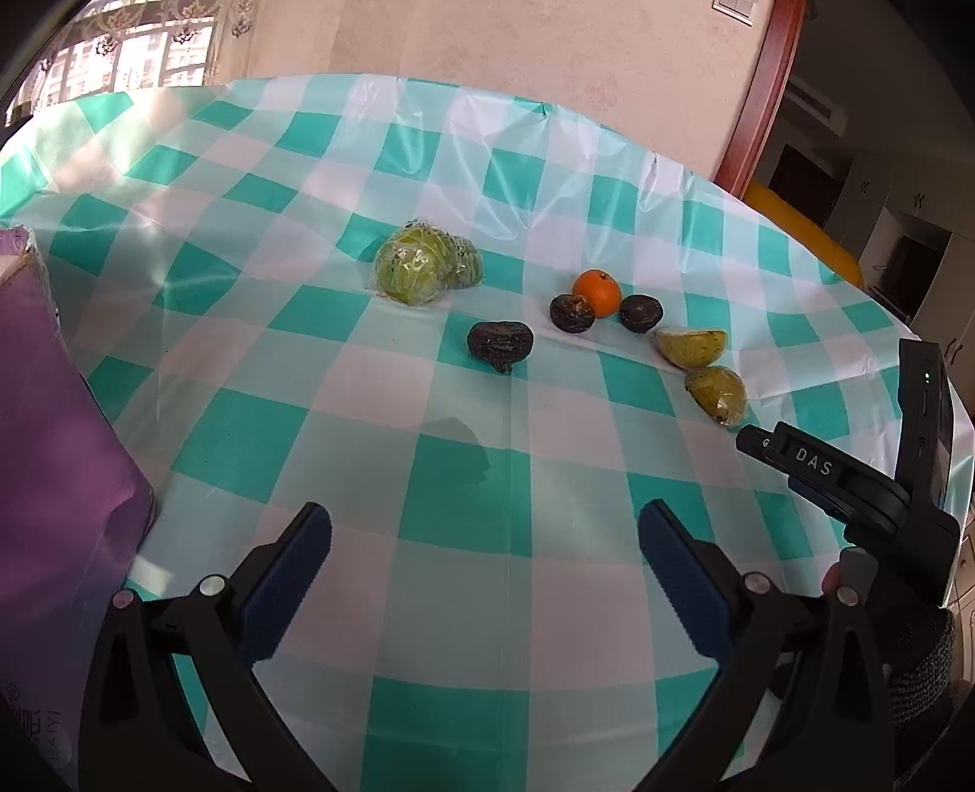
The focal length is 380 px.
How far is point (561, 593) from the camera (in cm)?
13.9
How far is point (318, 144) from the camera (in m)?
0.290
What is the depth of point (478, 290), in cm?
29.8
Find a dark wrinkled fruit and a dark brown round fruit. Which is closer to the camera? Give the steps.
Dark wrinkled fruit: at (499, 345), depth ~ 21.1 cm
Dark brown round fruit: at (641, 312), depth ~ 30.8 cm
Depths: 21.1 < 30.8
Answer: dark wrinkled fruit
